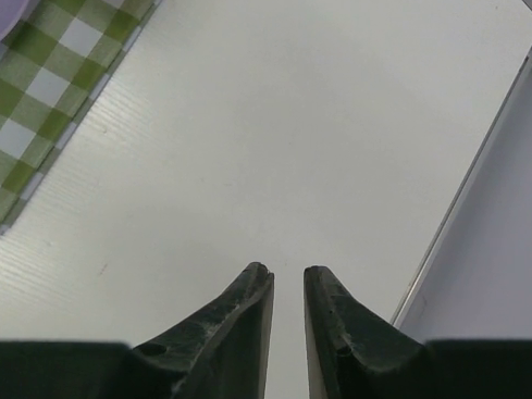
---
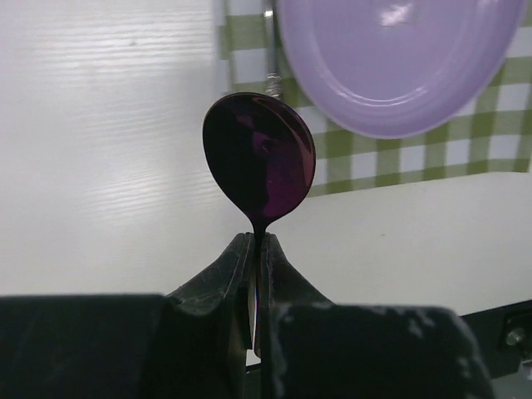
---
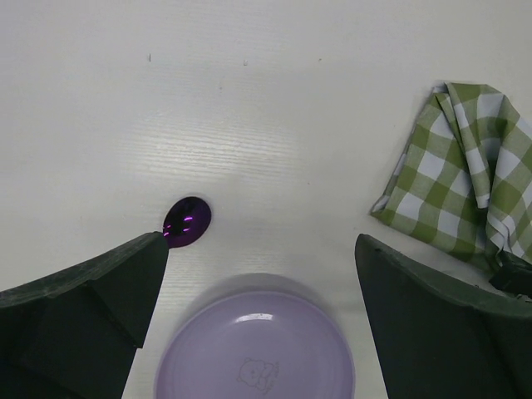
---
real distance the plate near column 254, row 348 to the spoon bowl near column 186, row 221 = 15.2 centimetres
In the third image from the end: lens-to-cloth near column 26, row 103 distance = 34.7 centimetres
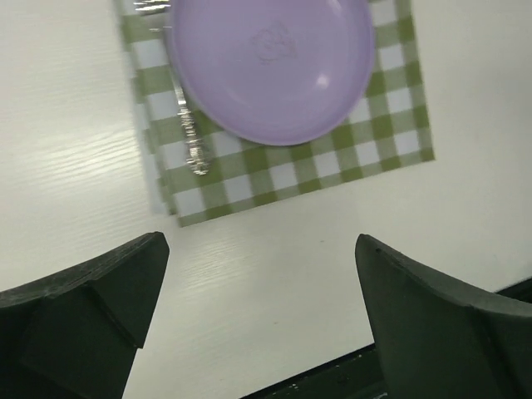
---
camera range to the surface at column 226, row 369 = 35.2 centimetres
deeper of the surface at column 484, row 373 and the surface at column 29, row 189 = The surface at column 29, row 189
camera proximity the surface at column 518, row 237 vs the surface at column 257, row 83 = The surface at column 257, row 83
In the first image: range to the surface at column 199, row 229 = 39.8 centimetres
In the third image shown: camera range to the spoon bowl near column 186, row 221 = 30.5 centimetres
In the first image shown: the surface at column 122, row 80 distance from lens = 37.0 centimetres
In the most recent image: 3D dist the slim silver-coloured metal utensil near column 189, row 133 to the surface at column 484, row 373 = 29.9 centimetres
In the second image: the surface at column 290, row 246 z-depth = 32.7 centimetres
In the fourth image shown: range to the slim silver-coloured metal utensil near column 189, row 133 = 31.7 centimetres
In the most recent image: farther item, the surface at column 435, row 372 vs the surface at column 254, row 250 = The surface at column 254, row 250
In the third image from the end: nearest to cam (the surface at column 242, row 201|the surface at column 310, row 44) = The surface at column 242, row 201
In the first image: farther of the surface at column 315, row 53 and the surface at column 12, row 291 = The surface at column 315, row 53
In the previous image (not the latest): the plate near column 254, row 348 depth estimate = 33.9 centimetres
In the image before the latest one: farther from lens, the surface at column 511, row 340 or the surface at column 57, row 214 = The surface at column 57, row 214
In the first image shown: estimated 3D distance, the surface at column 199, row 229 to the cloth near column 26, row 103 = 17.0 centimetres
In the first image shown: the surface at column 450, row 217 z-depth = 49.4 centimetres
